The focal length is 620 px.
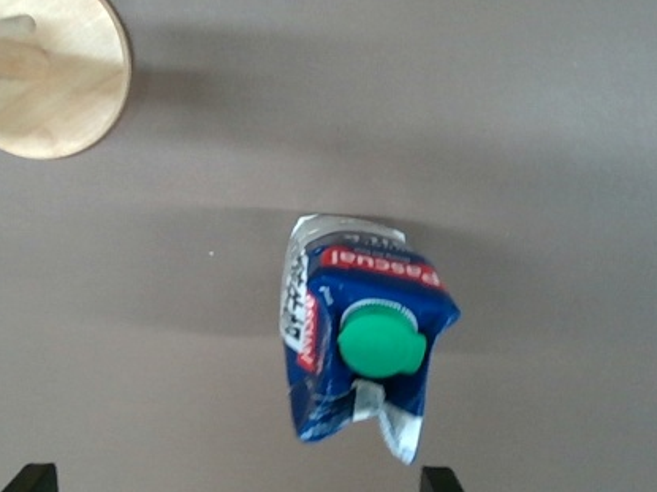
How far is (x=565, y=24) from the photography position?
420 mm

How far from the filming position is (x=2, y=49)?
333 mm

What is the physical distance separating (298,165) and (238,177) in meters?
0.043

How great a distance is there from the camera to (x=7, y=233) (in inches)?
16.86

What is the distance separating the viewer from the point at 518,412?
0.478 meters

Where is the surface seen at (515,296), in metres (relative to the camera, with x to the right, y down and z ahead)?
(0.135, 0.037, 0.458)

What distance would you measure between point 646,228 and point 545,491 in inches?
8.58

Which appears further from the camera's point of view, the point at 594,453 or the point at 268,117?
the point at 594,453

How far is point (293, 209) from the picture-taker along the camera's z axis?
0.436 meters

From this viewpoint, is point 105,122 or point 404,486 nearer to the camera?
point 105,122

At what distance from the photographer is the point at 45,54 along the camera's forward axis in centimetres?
39.3

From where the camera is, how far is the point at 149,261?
1.438ft

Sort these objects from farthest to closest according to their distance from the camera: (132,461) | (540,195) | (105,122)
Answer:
(132,461)
(540,195)
(105,122)

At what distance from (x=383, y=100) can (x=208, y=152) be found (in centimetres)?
12.5

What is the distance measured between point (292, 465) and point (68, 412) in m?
0.181

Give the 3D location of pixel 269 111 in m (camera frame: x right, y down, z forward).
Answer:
(-0.041, -0.092, 0.421)

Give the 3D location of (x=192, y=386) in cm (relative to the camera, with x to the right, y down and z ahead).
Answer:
(-10.5, 10.8, 46.1)

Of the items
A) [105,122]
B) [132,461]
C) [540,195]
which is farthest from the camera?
[132,461]

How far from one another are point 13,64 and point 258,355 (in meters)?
0.256

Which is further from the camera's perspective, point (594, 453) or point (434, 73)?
point (594, 453)

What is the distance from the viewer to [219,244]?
43.8 centimetres

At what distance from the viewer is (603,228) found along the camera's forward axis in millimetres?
450

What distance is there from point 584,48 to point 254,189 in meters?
0.239
